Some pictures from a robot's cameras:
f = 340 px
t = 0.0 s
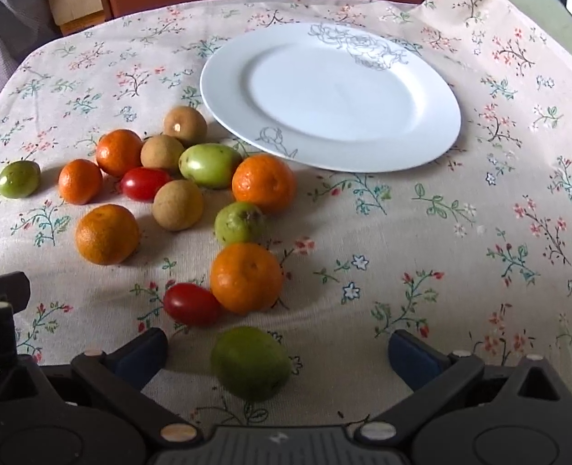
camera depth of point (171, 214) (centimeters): 16.6
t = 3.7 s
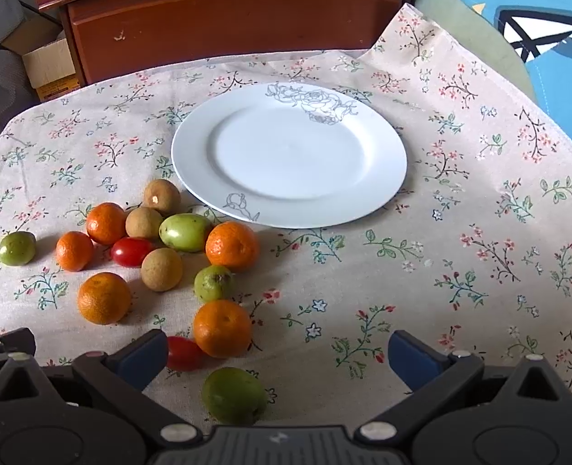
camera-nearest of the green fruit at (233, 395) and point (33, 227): green fruit at (233, 395)
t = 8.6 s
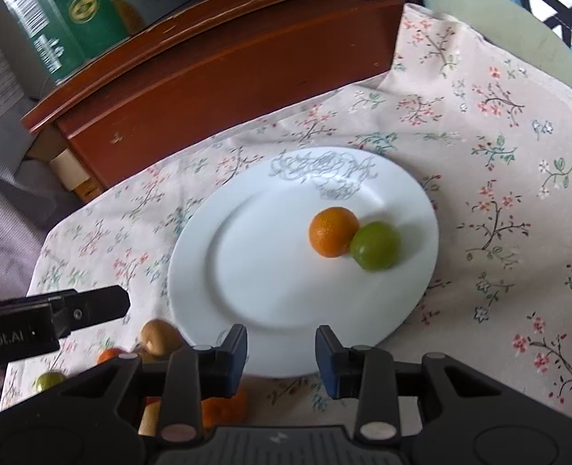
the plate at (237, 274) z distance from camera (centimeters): 24.9
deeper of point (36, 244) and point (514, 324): point (36, 244)
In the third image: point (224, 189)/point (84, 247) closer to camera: point (224, 189)
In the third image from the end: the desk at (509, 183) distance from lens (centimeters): 21.0
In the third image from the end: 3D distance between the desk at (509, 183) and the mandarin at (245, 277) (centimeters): 20.3
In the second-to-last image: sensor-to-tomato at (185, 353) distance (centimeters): 16.7
